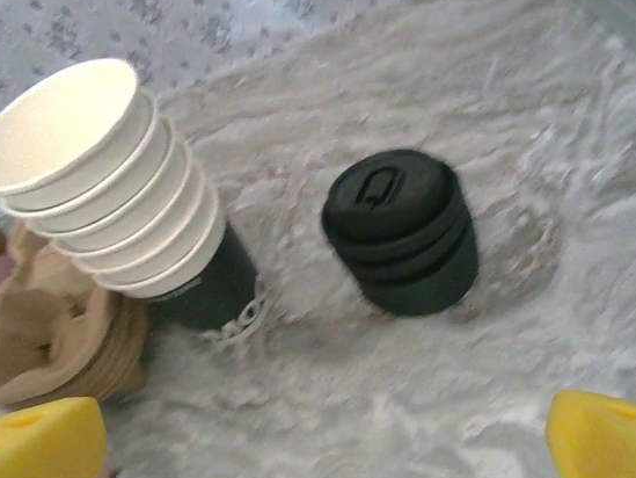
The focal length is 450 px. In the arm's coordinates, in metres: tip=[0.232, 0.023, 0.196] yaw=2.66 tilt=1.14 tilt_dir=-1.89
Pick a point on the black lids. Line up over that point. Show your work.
Black lids: at (401, 231)
Spot straight below the gripper: below the image
Gap right in the image ≈ 0.010 m
Gap up in the image ≈ 0.129 m
Image right, in the arm's axes = (cos(yaw), sin(yaw)) = (cos(2.66), sin(2.66)) = (-0.886, 0.463)
Image up, in the arm's axes = (-sin(yaw), cos(yaw)) = (-0.463, -0.886)
Move = gap right × image right + gap up × image up = 0.010 × (-0.886, 0.463) + 0.129 × (-0.463, -0.886) = (-0.069, -0.110) m
New position = tip + move = (0.232, 0.023) + (-0.069, -0.110) = (0.163, -0.087) m
Length of the move = √((-0.069)² + (-0.110)²) = 0.130 m
Already lined up (within 0.02 m)? 0.130 ≥ 0.02, so no
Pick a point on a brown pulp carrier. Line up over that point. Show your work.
Brown pulp carrier: at (48, 326)
Spot straight below the gripper: below the image
Gap right in the image ≈ -0.264 m
Gap up in the image ≈ 0.134 m
Image right, in the arm's axes = (cos(yaw), sin(yaw)) = (cos(2.66), sin(2.66)) = (-0.886, 0.463)
Image up, in the arm's axes = (-sin(yaw), cos(yaw)) = (-0.463, -0.886)
Move = gap right × image right + gap up × image up = -0.264 × (-0.886, 0.463) + 0.134 × (-0.463, -0.886) = (0.172, -0.241) m
New position = tip + move = (0.232, 0.023) + (0.172, -0.241) = (0.404, -0.218) m
Length of the move = √(0.172² + (-0.241)²) = 0.296 m
Already lined up (within 0.02 m)? 0.296 ≥ 0.02, so no
